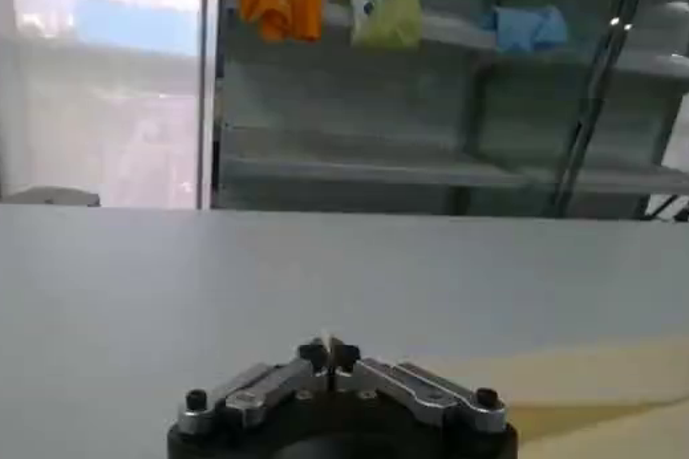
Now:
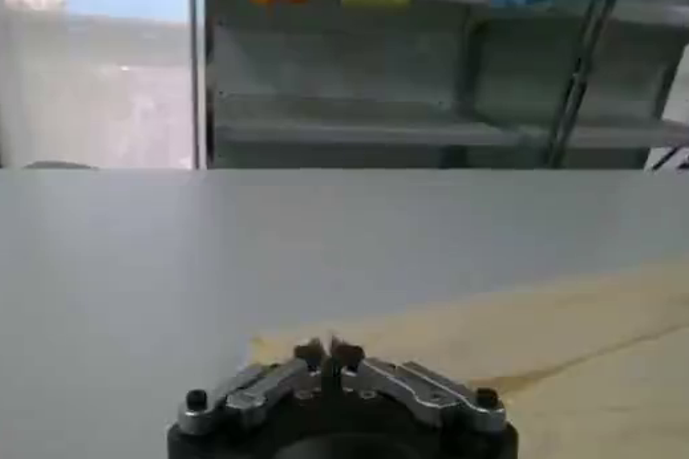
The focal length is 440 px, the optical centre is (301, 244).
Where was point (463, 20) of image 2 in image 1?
[469, 63]
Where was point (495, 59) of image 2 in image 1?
[500, 101]
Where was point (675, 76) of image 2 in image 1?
[674, 124]
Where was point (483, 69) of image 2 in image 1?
[488, 111]
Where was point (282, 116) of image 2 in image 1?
[287, 150]
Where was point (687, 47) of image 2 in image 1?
[685, 96]
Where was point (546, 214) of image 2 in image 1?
[569, 269]
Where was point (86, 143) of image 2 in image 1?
[88, 169]
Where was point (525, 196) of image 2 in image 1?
[544, 248]
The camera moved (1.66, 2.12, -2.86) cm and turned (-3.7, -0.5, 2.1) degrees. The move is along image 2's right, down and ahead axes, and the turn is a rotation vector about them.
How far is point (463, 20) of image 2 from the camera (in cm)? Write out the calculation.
Same point in image 1: (469, 63)
Lens distortion: small
With the camera's turn undone = (469, 63) rotated by (3.7, 0.5, -2.1) degrees = (471, 22)
Disparity in x = 471 - 463 = 8 px, too small to triangulate
Depth by eye: about 147.4 cm
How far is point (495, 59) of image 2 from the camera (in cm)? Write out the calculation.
Same point in image 1: (500, 101)
Lens distortion: small
With the camera's turn undone = (500, 101) rotated by (3.7, 0.5, -2.1) degrees = (503, 61)
Disparity in x = 503 - 495 = 8 px, too small to triangulate
Depth by eye: about 152.4 cm
